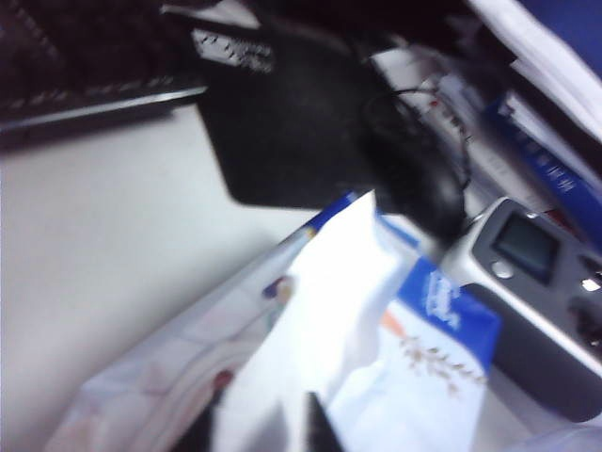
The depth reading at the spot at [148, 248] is 20.1 centimetres.
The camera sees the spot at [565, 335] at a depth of 24.7 centimetres.
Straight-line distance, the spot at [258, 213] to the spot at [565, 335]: 19.2 centimetres.
